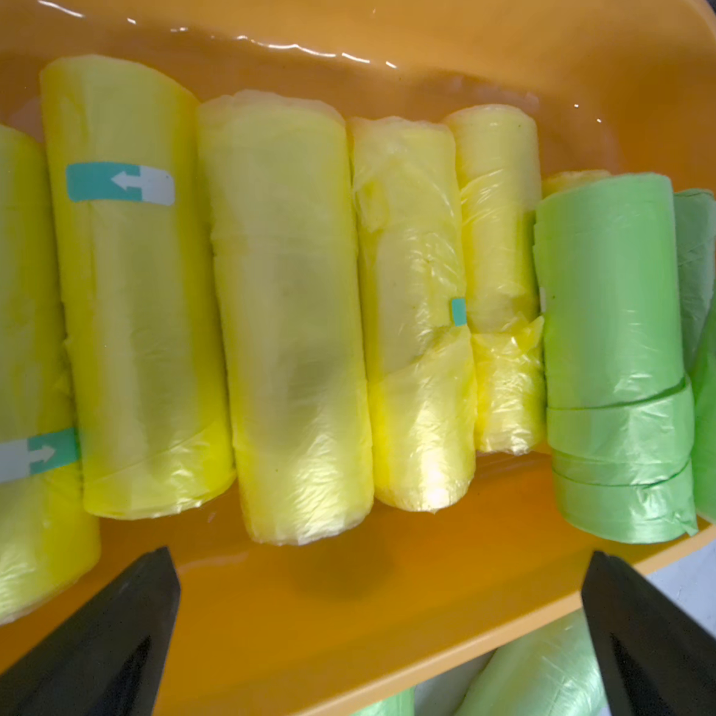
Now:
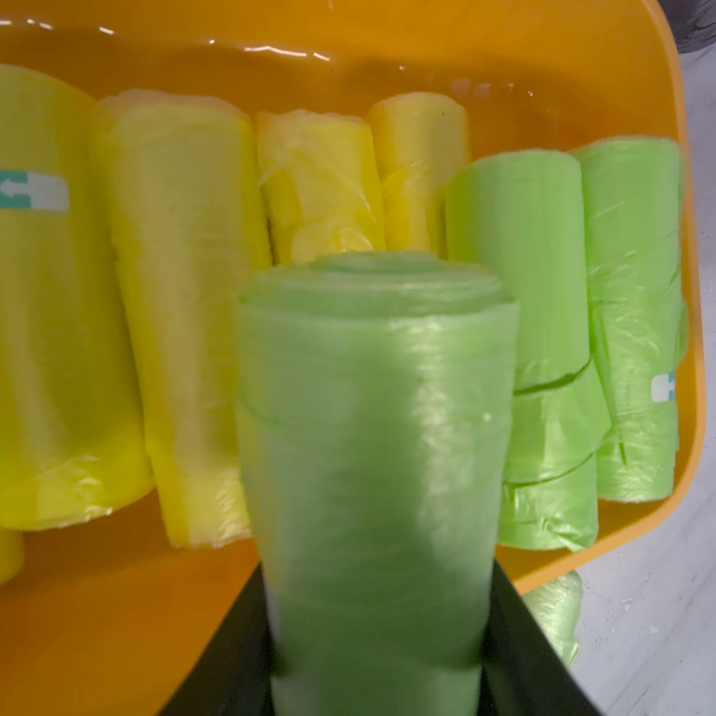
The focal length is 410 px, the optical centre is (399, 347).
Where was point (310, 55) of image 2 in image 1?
[382, 63]
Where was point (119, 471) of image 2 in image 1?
[207, 464]
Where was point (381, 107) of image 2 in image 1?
[457, 117]
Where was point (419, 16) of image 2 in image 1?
[493, 31]
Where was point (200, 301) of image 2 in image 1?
[297, 298]
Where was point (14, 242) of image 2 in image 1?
[125, 233]
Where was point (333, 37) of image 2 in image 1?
[407, 48]
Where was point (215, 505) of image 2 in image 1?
[302, 502]
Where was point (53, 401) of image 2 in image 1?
[152, 391]
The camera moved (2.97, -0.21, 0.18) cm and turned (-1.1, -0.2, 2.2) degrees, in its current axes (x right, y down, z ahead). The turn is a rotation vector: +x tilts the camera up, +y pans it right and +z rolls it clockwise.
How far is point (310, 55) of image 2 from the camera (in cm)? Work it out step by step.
Match in image 1: (382, 63)
Lens distortion: small, but non-square pixels can throw off triangulation
Depth by eye ≈ 19.3 cm
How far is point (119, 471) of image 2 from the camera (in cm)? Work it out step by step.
Match in image 1: (207, 464)
Lens distortion: small
With the camera's turn undone = (207, 464) rotated by (1.1, 0.2, -2.2) degrees = (214, 463)
Shift in x = 214 - 119 = 95 px
Pixels from centre = 214 - 399 = -185 px
Depth = (focal length × move right - pixels from centre × move ahead) / shift = (410 × 2.97 - (-185) × 0.18) / 95 = (1217.7 - (-33.3)) / 95 = 1251 / 95 = 13.2 cm
